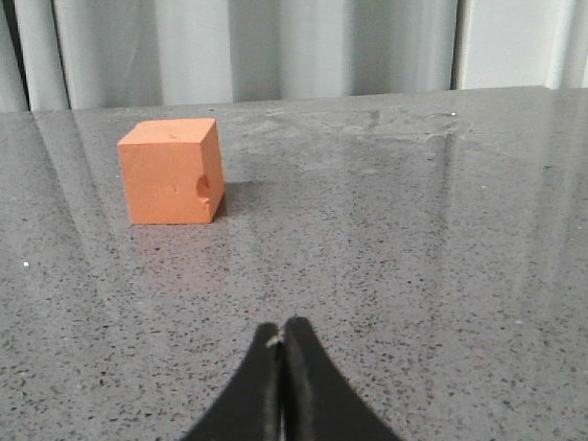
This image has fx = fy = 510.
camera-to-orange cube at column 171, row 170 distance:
14.1 inches
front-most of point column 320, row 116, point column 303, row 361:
point column 303, row 361
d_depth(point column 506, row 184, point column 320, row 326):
6.1 inches
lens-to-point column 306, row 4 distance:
26.1 inches
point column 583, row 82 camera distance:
26.9 inches
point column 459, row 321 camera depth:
10.3 inches
